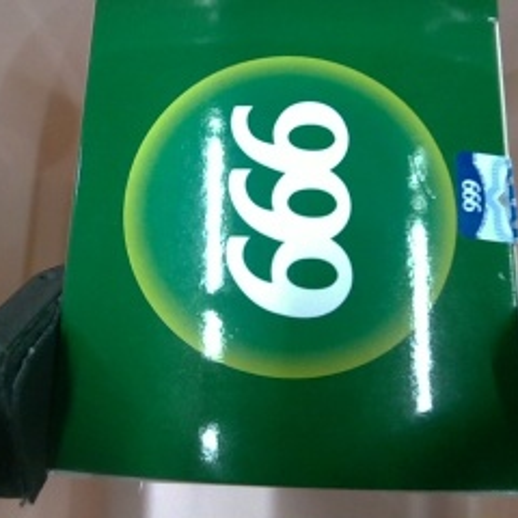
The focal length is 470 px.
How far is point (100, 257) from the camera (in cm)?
8.1
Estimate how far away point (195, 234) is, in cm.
8.1
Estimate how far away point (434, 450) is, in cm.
7.4
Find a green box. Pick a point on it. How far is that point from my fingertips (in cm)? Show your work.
Where the fingertips would meet: at (264, 290), depth ≈ 11.4 cm
Green box: at (292, 352), depth ≈ 7.7 cm
Forward = object depth − fingertip depth = 7.7 − 11.4 = -3.7 cm
Right of the fingertips ≈ 0.1 cm
Down from the fingertips ≈ 0.8 cm
Total distance = √(forward² + right² + down²) = √((-3.7)² + 0.1² + 0.8²) = 3.8 cm
